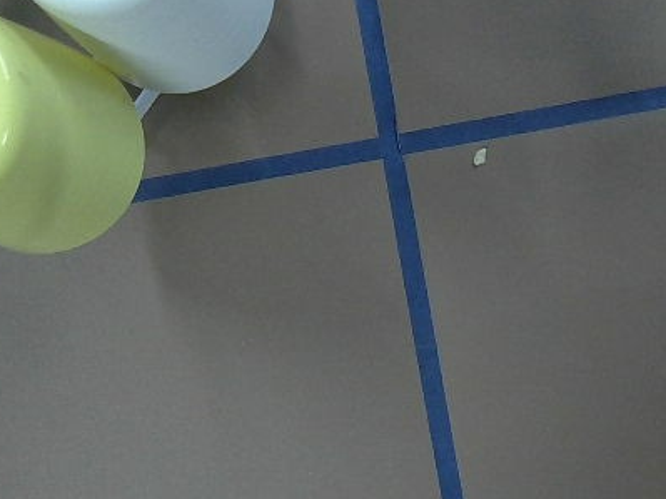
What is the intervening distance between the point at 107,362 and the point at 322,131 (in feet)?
0.48

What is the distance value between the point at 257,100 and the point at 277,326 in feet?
0.34

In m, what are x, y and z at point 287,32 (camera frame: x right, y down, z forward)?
(-0.020, -0.099, 0.364)

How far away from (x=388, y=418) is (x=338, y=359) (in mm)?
36

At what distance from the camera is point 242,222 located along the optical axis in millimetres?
363

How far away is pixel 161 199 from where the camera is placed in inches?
14.39

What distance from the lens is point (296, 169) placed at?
362mm

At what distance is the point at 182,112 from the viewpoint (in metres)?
0.37

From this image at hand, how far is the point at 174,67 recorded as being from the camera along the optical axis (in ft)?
0.86

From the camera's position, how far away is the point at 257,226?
0.36 m

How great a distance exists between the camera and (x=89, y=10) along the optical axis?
8.49 inches

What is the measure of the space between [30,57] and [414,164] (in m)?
0.18

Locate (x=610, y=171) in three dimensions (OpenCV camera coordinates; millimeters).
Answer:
(127, -36, 352)

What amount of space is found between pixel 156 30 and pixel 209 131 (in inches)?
5.22

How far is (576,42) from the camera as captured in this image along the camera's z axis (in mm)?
355

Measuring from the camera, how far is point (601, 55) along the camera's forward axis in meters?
0.35

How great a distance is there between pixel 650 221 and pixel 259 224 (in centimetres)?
17.9

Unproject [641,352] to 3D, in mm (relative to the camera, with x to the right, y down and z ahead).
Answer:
(142, 47, 348)
